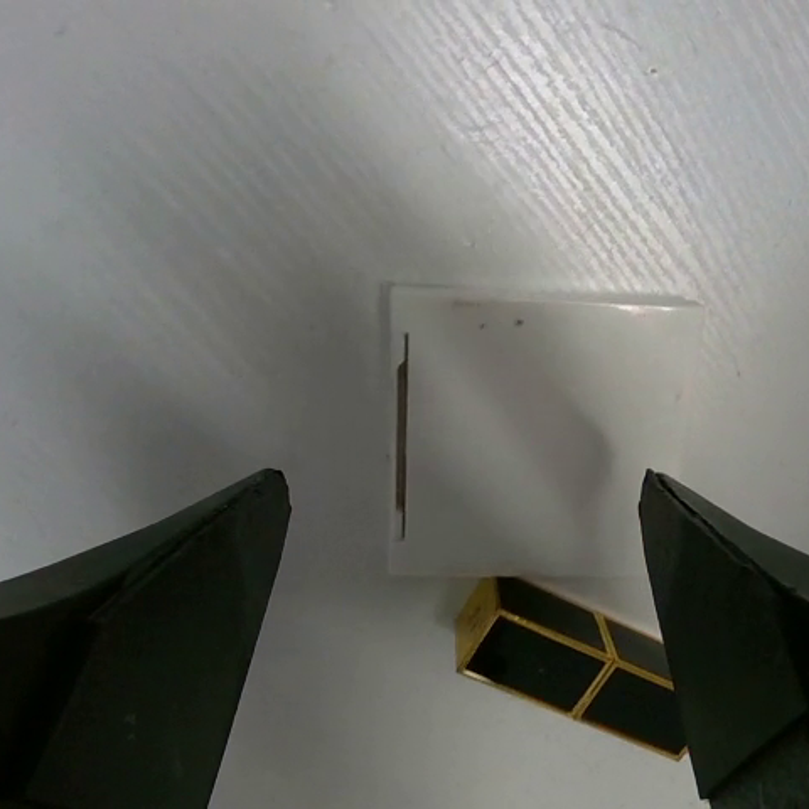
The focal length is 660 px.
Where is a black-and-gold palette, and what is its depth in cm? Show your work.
Position in the image: (533, 644)
Edge pixels: (560, 711), (599, 614)
Size in pixels = sqrt((599 - 560)^2 + (711 - 614)^2) = 105 px
Physical size: about 2.9 cm
Depth = focal length * physical size / size in pixels = 660 * 2.9 / 105 = 18.2 cm
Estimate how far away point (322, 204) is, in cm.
15.7
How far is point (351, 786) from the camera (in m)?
0.21
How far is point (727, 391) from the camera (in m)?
0.18
